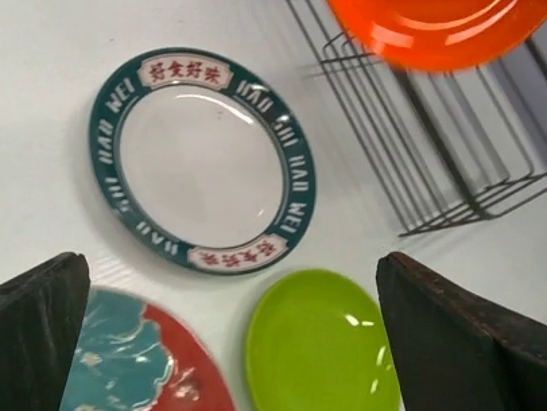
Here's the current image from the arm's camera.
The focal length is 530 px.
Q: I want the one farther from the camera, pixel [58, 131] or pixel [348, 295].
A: pixel [348, 295]
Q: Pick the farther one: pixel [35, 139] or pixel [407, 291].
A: pixel [35, 139]
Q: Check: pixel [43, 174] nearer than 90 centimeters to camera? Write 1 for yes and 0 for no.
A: 1
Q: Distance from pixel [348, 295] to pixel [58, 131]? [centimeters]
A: 26.8
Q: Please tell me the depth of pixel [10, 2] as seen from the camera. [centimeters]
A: 39.4
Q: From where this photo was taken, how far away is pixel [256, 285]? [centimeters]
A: 42.3
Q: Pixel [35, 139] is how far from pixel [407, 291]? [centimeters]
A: 32.3
